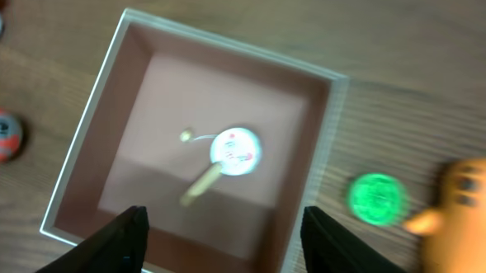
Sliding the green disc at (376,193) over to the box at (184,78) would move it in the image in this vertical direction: up.
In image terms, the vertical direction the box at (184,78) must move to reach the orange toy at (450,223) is down.
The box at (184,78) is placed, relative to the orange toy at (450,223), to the left in this shot.
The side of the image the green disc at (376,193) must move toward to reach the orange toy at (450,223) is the right.
